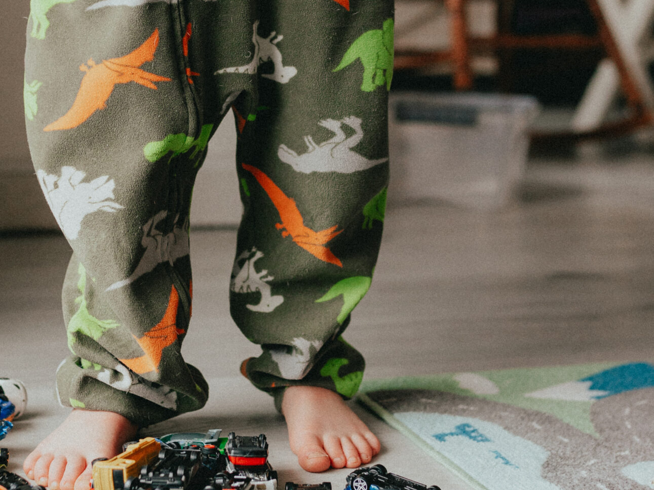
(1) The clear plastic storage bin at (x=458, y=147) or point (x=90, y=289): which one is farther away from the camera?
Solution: clear plastic storage bin at (x=458, y=147)
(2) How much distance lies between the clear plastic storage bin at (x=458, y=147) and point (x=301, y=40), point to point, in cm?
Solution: 94.2
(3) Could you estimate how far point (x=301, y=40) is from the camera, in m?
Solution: 0.788
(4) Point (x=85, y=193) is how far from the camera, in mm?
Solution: 766
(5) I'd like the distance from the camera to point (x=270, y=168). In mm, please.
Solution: 814
